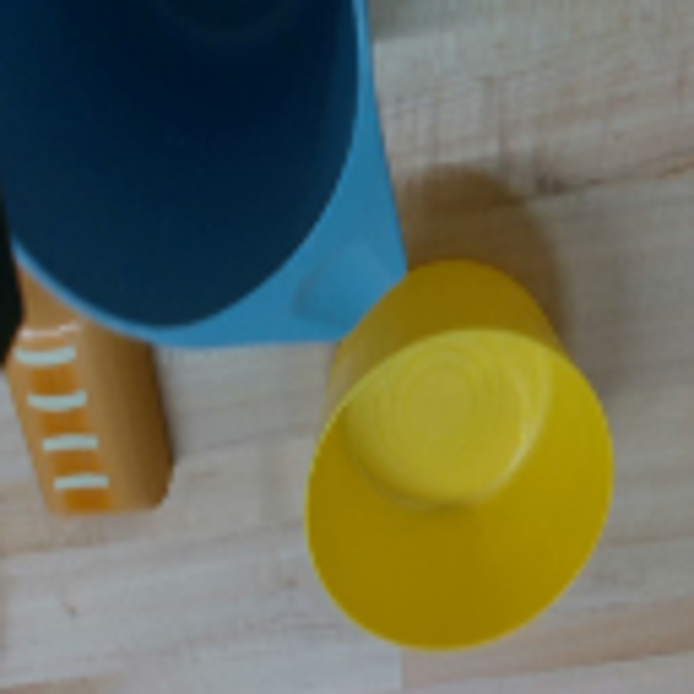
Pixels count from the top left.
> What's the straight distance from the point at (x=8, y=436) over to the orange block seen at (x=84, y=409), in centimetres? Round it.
6 centimetres
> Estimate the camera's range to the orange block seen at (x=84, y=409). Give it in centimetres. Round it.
24 centimetres
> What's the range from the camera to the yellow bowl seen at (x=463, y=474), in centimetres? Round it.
28 centimetres
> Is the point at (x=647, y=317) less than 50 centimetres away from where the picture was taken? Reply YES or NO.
YES
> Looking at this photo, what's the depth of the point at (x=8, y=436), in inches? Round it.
11 inches
